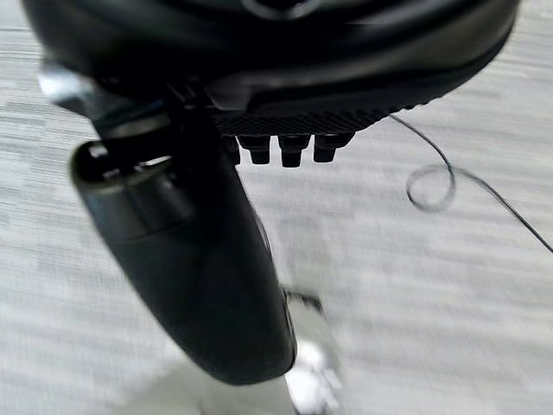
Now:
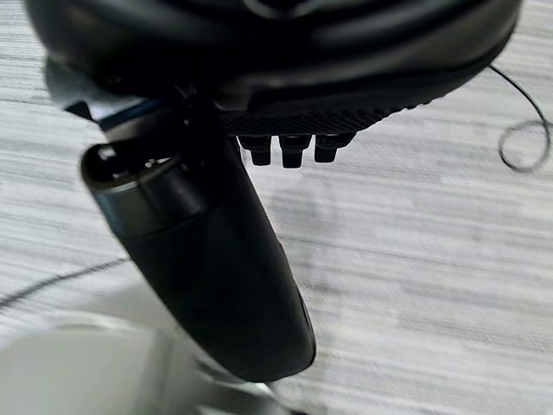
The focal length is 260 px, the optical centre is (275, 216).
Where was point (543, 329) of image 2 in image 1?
[451, 361]
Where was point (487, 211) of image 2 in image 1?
[397, 246]
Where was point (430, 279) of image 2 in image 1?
[345, 310]
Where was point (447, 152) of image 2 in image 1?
[361, 191]
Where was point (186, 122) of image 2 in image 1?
on the gripper
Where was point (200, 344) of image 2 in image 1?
on the gripper
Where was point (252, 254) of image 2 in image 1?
on the gripper
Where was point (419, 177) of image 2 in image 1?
[336, 213]
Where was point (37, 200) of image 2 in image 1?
out of view
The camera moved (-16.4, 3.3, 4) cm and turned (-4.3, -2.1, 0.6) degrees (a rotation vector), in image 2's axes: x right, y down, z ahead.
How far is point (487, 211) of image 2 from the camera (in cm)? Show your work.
In image 1: (397, 246)
Lens distortion: small
With the camera's turn undone = (397, 246) rotated by (4.3, 2.1, -0.6) degrees = (408, 225)
Parallax in x = 408 − 487 = -79 px
Pixels from centre = 408 − 275 = 133 px
Depth = (focal length × move right − pixels from centre × move ahead) / parallax = (260 × (-16.4) − 133 × 4) / (-79) = (-4264 − 532) / (-79) = -4796 / (-79) = 60.7 cm
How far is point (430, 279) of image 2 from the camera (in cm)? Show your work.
In image 1: (345, 310)
Lens distortion: small
With the camera's turn undone = (345, 310) rotated by (4.3, 2.1, -0.6) degrees = (354, 289)
Parallax in x = 354 − 430 = -76 px
Pixels from centre = 354 − 275 = 79 px
Depth = (focal length × move right − pixels from centre × move ahead) / parallax = (260 × (-16.4) − 79 × 4) / (-76) = (-4264 − 316) / (-76) = -4580 / (-76) = 60.3 cm
